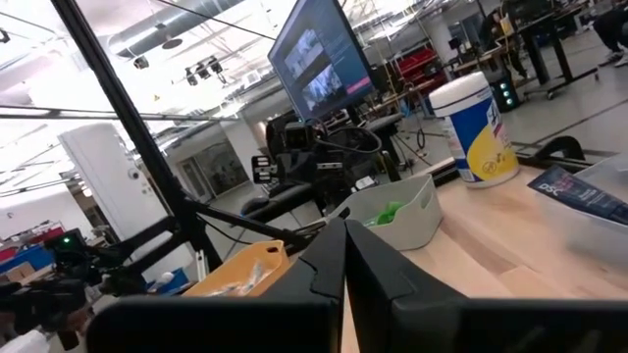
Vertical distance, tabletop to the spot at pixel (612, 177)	5 cm
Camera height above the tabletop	26 cm
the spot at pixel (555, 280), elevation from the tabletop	0 cm
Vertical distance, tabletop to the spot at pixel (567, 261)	0 cm
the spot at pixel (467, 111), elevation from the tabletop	16 cm
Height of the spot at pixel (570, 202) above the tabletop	6 cm
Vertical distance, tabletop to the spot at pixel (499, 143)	8 cm
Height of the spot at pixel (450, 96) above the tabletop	20 cm
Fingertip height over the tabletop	22 cm
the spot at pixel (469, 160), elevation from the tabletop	7 cm
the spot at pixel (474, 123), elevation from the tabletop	13 cm
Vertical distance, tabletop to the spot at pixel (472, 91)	19 cm
